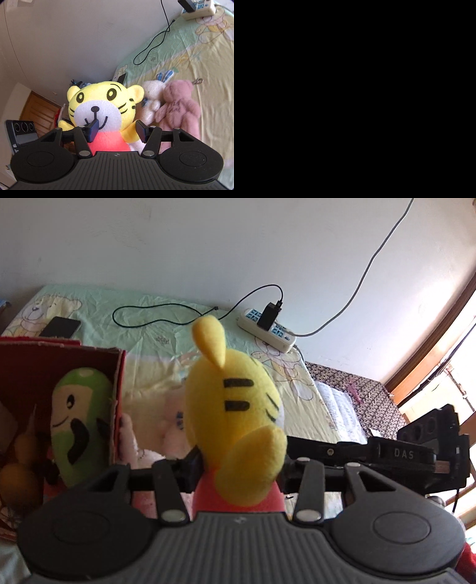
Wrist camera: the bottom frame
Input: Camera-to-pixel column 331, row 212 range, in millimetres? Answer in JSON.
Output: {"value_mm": 437}
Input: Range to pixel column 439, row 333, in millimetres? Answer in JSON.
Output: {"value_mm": 835}
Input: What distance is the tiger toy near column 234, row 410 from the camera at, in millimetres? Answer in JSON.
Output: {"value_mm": 108}
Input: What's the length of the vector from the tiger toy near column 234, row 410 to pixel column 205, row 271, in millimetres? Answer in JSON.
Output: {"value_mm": 547}
